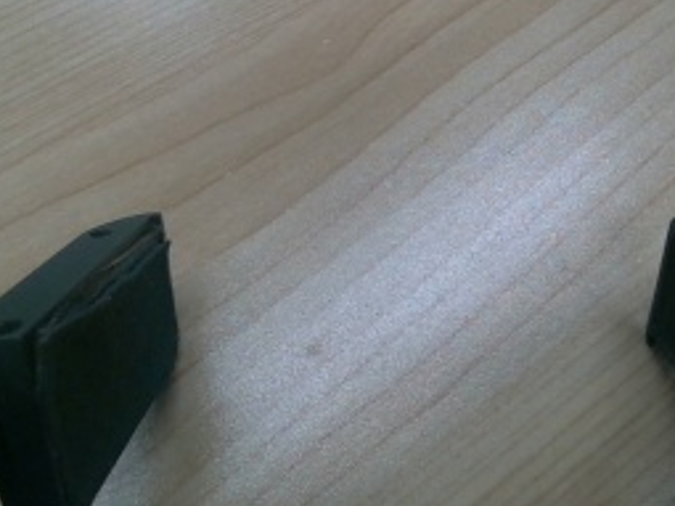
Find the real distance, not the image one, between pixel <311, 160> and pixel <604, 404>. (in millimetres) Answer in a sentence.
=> The vector from pixel <311, 160> to pixel <604, 404> has a length of 71 millimeters.
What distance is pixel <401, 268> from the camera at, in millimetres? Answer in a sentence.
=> The image puts pixel <401, 268> at a depth of 107 millimeters.
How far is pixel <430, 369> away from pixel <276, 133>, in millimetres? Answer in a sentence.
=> The actual distance between pixel <430, 369> and pixel <276, 133> is close to 57 millimeters.
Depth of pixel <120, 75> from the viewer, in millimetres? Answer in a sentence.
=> The estimated depth of pixel <120, 75> from the camera is 128 millimeters.
